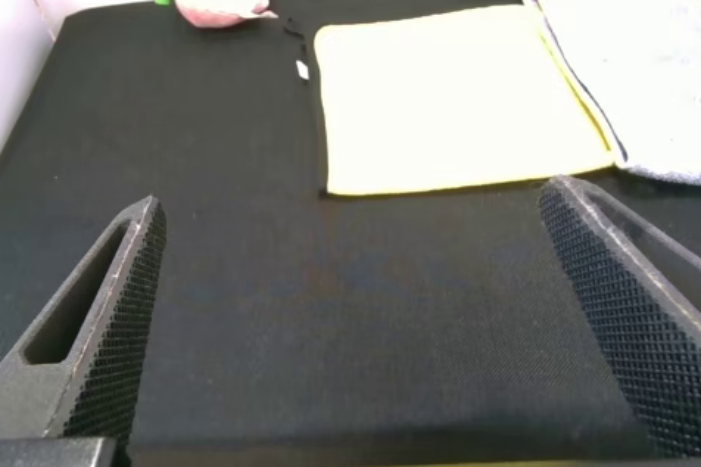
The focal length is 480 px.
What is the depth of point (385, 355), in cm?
32.2
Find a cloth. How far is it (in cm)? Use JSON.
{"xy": [670, 77], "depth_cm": 45.5}
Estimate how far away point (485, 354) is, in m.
0.319
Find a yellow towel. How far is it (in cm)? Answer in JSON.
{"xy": [455, 112], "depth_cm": 45.8}
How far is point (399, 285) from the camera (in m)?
0.355
